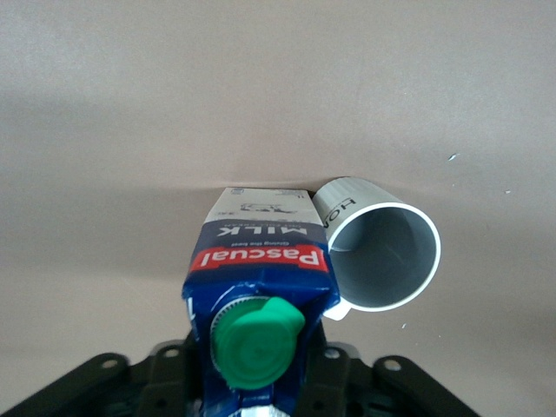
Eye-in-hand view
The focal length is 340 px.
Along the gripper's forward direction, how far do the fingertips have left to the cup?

About 140 mm

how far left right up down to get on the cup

Right: 102 mm and up: 24 mm

